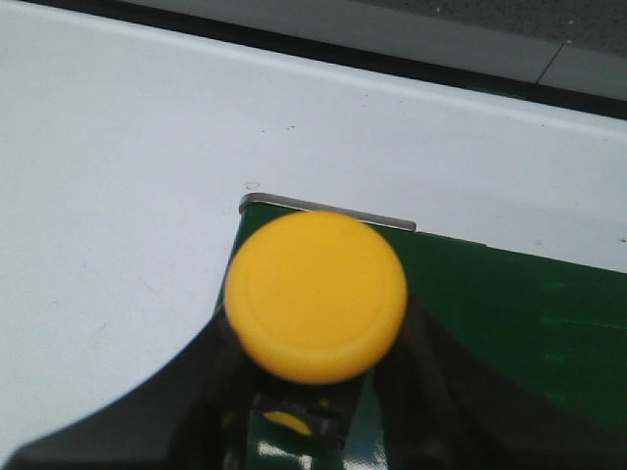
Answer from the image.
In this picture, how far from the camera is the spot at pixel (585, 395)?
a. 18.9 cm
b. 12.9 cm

a. 18.9 cm

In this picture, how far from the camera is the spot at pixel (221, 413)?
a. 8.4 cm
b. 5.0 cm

a. 8.4 cm

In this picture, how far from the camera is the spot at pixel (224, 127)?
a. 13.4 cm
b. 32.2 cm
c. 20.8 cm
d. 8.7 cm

b. 32.2 cm

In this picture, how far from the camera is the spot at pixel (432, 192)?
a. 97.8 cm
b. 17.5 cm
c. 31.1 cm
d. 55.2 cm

c. 31.1 cm

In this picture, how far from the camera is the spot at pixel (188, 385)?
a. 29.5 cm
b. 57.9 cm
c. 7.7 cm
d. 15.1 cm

c. 7.7 cm

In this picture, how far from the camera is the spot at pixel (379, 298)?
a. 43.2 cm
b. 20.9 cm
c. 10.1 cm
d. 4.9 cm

c. 10.1 cm

